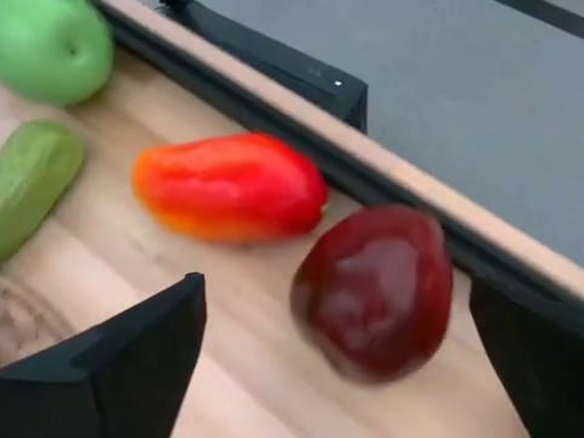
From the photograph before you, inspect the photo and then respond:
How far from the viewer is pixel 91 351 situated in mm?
63

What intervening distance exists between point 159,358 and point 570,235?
121.5cm

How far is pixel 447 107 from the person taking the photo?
117.5 centimetres

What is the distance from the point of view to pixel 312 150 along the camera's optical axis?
258 millimetres

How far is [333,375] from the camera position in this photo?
22.8cm

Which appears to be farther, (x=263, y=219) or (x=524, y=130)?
(x=524, y=130)

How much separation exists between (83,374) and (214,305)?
0.20m

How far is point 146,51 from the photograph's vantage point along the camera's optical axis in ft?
0.98

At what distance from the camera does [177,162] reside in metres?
0.23

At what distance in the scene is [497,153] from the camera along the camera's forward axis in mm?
1111

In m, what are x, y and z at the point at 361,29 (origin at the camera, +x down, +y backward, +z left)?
(-0.629, -1.299, -0.233)

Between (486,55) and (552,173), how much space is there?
1.397 feet

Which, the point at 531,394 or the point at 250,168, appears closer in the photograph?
the point at 531,394

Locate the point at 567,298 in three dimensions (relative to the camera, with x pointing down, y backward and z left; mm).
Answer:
(44, -208, -151)

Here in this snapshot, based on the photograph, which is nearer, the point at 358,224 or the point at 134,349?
the point at 134,349

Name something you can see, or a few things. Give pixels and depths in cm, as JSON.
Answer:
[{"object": "dark red fruit", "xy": [374, 292], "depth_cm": 17.4}, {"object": "red-orange fruit", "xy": [230, 184], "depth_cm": 21.9}]

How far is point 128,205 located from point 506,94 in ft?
4.00

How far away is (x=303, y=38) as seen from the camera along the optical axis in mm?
1316
